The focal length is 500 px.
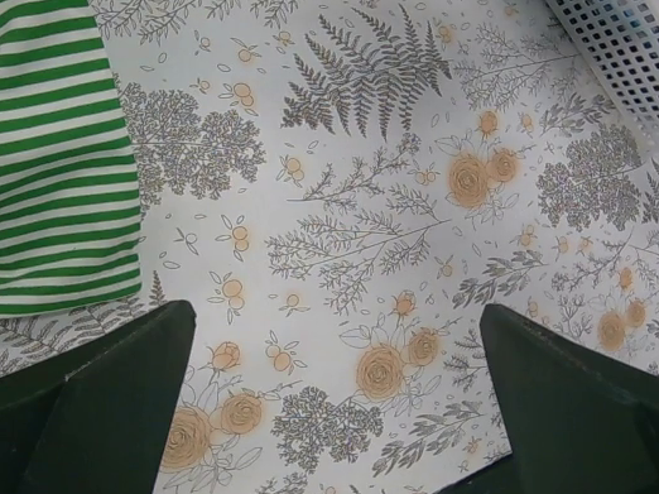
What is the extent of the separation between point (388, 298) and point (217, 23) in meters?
0.226

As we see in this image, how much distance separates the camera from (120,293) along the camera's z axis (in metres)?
0.281

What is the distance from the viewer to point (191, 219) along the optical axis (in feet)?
1.043

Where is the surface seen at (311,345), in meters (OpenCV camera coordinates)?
(-0.013, 0.069, 0.347)

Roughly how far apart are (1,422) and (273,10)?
336 millimetres

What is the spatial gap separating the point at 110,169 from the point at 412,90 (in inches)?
9.28

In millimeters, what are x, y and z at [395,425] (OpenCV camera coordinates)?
(50, 135, 372)

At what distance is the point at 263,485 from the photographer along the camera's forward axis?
12.96 inches

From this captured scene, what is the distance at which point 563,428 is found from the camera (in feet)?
0.310

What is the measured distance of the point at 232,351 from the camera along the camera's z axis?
12.79 inches

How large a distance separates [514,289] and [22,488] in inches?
16.10

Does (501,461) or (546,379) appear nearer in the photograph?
(546,379)

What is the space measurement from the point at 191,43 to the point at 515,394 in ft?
0.970

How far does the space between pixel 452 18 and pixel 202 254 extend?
0.282 metres

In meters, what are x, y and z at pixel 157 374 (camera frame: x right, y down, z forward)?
(-0.043, 0.032, 0.123)

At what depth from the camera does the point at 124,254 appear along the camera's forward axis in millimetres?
277

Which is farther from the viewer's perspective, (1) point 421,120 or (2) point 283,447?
(1) point 421,120

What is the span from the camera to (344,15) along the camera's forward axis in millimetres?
368

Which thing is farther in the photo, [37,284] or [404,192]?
[404,192]

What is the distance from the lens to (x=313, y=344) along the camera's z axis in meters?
0.348

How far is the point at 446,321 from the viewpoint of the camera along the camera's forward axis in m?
0.395

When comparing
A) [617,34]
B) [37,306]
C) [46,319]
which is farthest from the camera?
[617,34]

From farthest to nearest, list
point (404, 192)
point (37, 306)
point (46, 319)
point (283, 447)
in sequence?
1. point (404, 192)
2. point (283, 447)
3. point (46, 319)
4. point (37, 306)
